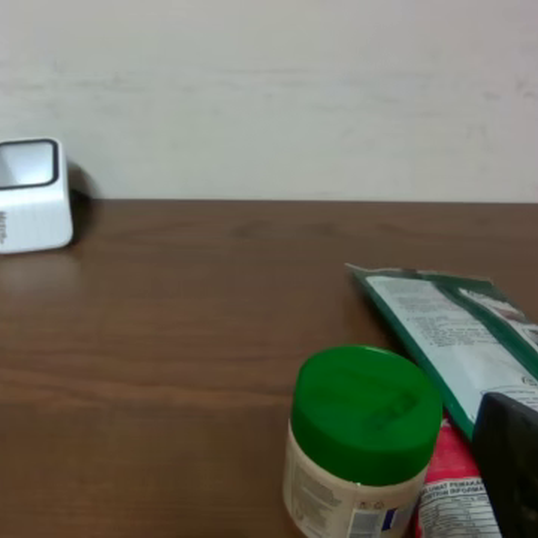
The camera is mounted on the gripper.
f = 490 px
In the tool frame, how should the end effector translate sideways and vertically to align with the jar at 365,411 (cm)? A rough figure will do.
Right: 6 centimetres and down: 7 centimetres
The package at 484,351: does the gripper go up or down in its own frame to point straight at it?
Down
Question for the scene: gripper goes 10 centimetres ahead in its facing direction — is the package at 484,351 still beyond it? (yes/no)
Yes
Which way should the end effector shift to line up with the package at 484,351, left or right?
Right
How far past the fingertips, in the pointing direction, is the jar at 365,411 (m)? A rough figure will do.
0.09 metres
